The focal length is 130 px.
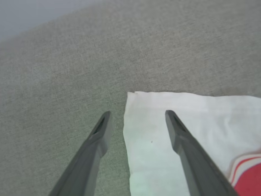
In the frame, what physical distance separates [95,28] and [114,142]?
5.45 inches

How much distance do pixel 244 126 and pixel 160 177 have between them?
107 mm

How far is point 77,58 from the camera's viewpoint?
0.164m

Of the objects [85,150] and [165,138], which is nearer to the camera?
[85,150]

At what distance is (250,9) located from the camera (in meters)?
0.150

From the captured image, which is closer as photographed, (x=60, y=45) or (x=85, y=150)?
(x=85, y=150)

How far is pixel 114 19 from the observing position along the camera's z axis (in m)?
0.163

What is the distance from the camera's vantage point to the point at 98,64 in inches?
6.31

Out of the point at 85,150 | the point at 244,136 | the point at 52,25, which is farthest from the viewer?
the point at 52,25

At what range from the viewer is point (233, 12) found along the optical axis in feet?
0.496

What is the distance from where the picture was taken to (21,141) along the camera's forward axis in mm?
167

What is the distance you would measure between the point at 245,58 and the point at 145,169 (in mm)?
172

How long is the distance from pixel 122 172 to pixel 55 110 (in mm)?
106

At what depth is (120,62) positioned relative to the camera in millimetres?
157

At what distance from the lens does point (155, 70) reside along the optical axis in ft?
0.500

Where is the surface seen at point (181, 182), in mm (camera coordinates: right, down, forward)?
(55, 91, 141)

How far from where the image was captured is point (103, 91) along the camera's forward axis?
15.8cm

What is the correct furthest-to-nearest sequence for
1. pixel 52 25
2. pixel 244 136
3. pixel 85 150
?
pixel 52 25 > pixel 244 136 > pixel 85 150

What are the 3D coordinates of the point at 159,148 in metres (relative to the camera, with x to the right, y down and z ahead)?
(0.031, 0.054, 0.145)

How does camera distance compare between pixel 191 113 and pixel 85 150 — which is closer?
pixel 85 150

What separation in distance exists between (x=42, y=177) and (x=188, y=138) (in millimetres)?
178

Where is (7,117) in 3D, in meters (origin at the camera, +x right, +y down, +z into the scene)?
(-0.153, 0.024, 0.171)

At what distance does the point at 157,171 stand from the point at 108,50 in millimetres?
149
